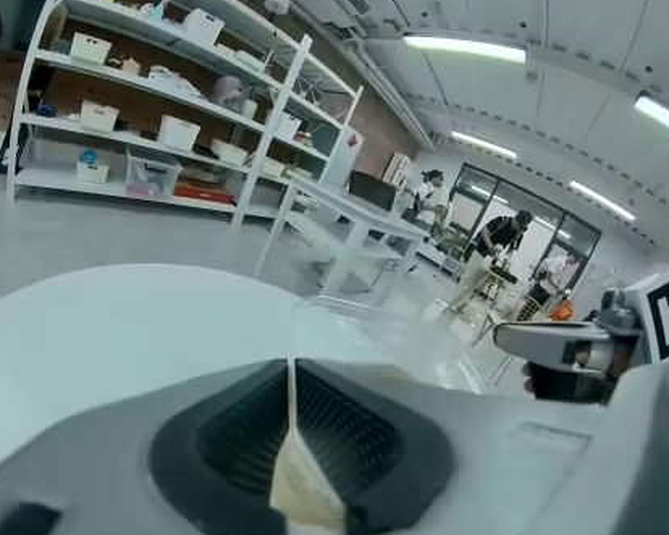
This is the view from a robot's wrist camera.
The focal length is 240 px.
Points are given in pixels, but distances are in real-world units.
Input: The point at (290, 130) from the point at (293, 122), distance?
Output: 9.2 centimeters
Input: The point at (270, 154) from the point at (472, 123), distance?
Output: 357.1 centimeters
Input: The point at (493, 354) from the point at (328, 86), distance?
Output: 373.5 centimeters
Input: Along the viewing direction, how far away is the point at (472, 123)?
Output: 372.4 centimeters
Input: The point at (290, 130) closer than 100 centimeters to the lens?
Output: no
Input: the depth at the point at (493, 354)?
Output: 257.5 centimeters
